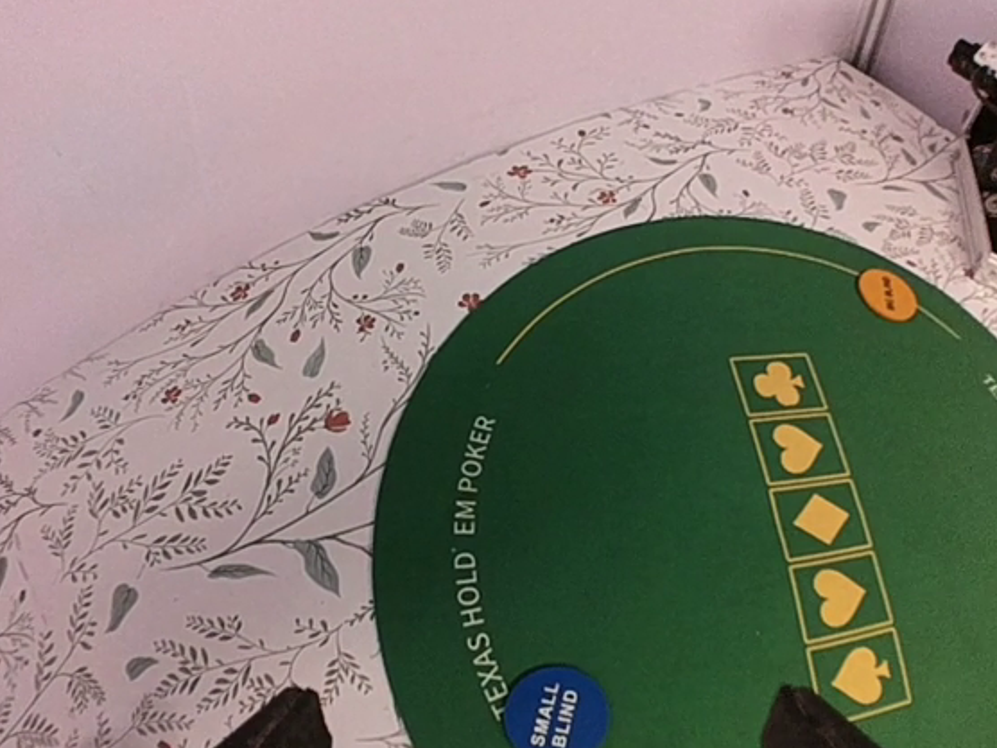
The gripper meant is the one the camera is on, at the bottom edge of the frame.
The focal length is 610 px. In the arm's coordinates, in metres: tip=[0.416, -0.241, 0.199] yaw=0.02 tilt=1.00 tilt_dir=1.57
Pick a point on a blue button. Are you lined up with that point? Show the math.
Blue button: at (554, 709)
Where the gripper would land if lowered vertically: (539, 745)
Gap right in the image ≈ 0.007 m
Gap up in the image ≈ 0.018 m
Image right, in the arm's axes = (cos(yaw), sin(yaw)) = (cos(0.02), sin(0.02)) = (1.000, 0.020)
Image up, in the arm's axes = (-sin(yaw), cos(yaw)) = (-0.020, 1.000)
Move = gap right × image right + gap up × image up = 0.007 × (1.000, 0.020) + 0.018 × (-0.020, 1.000) = (0.007, 0.018) m
New position = tip + move = (0.416, -0.241) + (0.007, 0.018) = (0.423, -0.223) m
Distance to move = √(0.007² + 0.018²) = 0.019 m
Lined up (within 0.02 m)? 0.019 < 0.02, so yes
